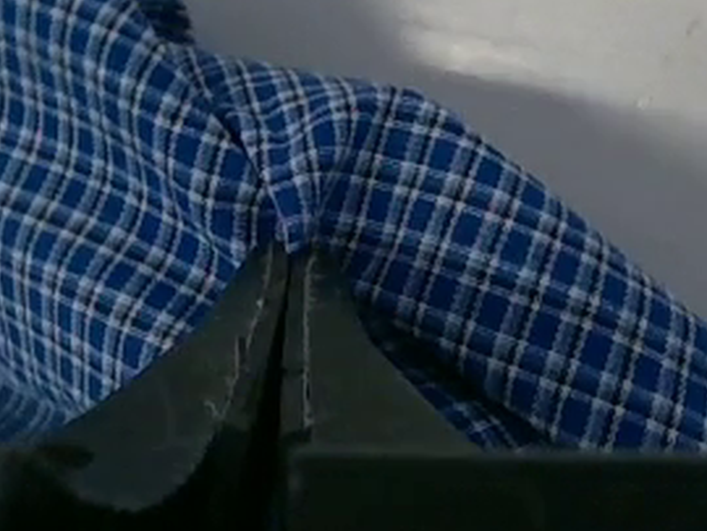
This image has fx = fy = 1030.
estimated depth of the shirt at (126, 137):
17 cm
camera range to the spot at pixel (163, 176):
17 cm
the spot at pixel (517, 317)-the spot at pixel (74, 286) closer to camera:
the spot at pixel (517, 317)
